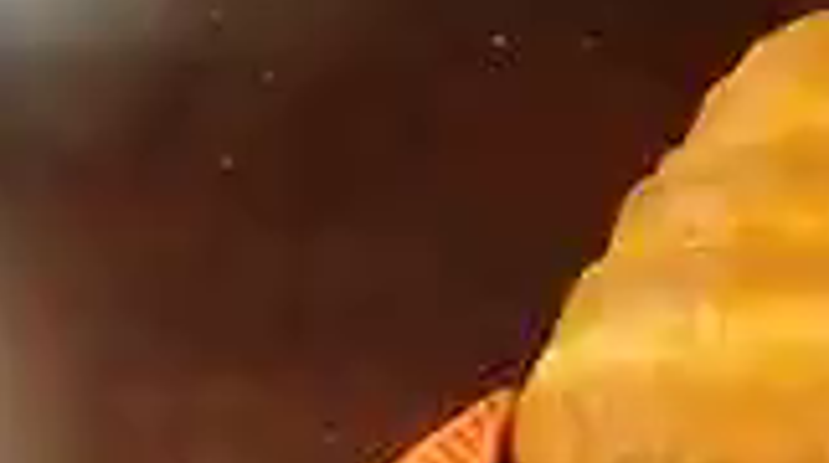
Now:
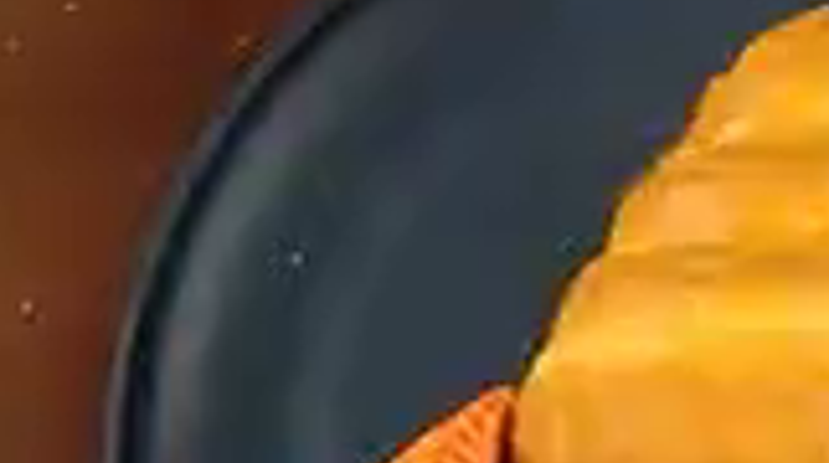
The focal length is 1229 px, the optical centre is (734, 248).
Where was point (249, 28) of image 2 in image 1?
out of view
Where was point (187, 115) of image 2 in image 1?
out of view
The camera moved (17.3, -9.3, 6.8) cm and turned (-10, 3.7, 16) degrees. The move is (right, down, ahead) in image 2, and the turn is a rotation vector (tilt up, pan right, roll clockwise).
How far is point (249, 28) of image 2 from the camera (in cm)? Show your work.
Match in image 1: out of view, so can't triangulate
Estimated depth: about 28.0 cm
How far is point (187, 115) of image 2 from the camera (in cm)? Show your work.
Match in image 1: out of view, so can't triangulate
Estimated depth: about 27.8 cm
